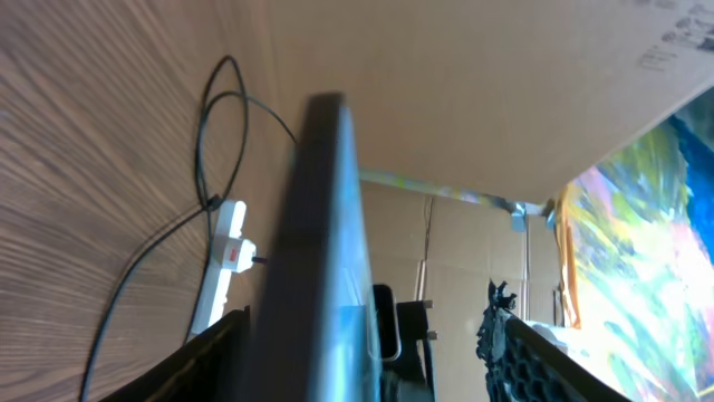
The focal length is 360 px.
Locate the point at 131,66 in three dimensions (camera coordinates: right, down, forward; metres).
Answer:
(-0.179, -0.107, 0.283)

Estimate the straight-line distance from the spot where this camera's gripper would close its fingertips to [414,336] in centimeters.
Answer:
12.3

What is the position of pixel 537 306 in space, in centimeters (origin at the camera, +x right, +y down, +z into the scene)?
(51.5, 30.1, 103.8)

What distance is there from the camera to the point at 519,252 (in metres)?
1.090

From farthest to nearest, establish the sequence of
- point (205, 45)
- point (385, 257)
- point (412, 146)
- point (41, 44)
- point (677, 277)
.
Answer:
point (677, 277) → point (385, 257) → point (412, 146) → point (205, 45) → point (41, 44)

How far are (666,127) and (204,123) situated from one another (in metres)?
1.680

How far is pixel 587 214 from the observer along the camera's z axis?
1166mm

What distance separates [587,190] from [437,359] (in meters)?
0.756

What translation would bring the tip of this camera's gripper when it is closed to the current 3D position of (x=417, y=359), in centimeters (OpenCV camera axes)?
(3.4, 5.4, 10.6)

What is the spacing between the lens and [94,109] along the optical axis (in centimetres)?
25.3

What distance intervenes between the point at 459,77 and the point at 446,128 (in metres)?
0.166

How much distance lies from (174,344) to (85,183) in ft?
0.973

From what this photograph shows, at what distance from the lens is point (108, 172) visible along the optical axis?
281mm

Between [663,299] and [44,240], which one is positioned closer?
[44,240]

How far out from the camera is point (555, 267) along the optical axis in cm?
108.7

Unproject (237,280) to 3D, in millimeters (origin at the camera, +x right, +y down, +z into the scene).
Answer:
(-248, 162, 741)

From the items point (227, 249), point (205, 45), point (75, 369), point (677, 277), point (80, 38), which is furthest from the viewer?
point (677, 277)

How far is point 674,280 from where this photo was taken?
1.127 meters

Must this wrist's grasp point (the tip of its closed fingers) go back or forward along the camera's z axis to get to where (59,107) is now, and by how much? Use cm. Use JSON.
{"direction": "forward", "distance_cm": 12.9}

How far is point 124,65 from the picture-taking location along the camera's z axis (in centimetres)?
27.6

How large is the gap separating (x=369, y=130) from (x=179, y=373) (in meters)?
0.847

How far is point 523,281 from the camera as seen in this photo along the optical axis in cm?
105.9

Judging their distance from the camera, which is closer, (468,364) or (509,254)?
(468,364)

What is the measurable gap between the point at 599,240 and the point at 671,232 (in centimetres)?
28.1

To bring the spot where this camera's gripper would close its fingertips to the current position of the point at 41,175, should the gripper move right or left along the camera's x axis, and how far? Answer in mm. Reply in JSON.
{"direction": "left", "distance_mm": 193}

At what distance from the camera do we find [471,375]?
0.955 meters

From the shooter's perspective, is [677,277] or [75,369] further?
[677,277]
